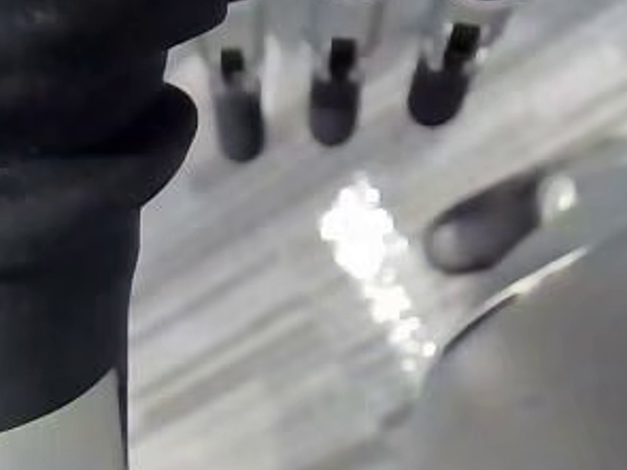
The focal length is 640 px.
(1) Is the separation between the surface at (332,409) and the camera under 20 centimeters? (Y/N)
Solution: N
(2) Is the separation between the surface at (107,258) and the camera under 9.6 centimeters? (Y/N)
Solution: Y
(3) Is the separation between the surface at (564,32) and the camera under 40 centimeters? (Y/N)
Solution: N
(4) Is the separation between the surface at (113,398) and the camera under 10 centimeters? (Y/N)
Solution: Y
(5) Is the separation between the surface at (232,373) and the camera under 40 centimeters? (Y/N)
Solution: N
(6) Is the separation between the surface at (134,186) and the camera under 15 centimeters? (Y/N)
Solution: Y
